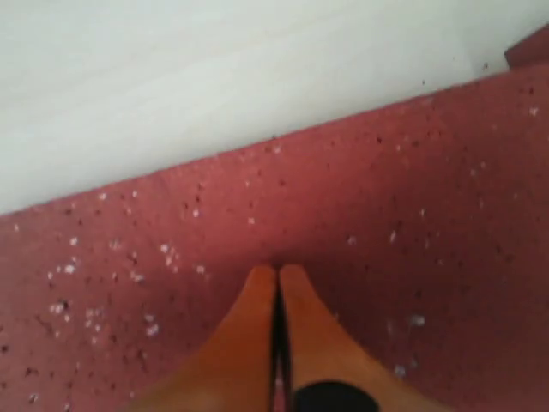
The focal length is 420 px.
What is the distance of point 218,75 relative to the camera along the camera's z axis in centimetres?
20.0

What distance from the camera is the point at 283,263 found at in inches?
4.81

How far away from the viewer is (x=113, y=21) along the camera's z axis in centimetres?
19.8

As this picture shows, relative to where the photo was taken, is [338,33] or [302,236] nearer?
[302,236]

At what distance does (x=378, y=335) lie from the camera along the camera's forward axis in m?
0.119

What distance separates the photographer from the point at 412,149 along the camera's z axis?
12.0 cm

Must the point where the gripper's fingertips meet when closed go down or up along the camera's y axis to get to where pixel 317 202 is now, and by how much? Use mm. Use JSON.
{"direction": "up", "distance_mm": 27}

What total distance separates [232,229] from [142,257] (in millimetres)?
29

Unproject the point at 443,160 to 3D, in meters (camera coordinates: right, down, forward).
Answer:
(0.048, -0.007, 0.119)

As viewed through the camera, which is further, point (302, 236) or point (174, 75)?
point (174, 75)

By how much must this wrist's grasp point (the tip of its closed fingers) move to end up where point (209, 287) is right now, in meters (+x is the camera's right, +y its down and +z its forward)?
(-0.020, -0.002, 0.004)

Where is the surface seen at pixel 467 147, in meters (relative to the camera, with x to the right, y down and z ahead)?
(0.054, -0.011, 0.119)

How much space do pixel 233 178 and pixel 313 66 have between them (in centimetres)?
10.3

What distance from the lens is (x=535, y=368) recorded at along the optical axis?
4.59 inches

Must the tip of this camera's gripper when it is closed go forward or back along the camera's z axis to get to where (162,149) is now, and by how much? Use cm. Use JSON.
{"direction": "forward", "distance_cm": 7.3}

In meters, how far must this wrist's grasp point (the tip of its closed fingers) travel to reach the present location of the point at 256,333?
0.039

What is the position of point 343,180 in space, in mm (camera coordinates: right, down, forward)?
(20, -2, 121)

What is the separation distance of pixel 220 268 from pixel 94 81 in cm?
12.0

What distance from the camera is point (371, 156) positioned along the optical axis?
12.1cm

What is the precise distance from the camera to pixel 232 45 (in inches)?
7.98

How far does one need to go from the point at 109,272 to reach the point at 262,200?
5.1 cm

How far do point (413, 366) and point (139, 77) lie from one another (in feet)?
0.532

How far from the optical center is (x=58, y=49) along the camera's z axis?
19.4 centimetres

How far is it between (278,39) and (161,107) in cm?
6.5
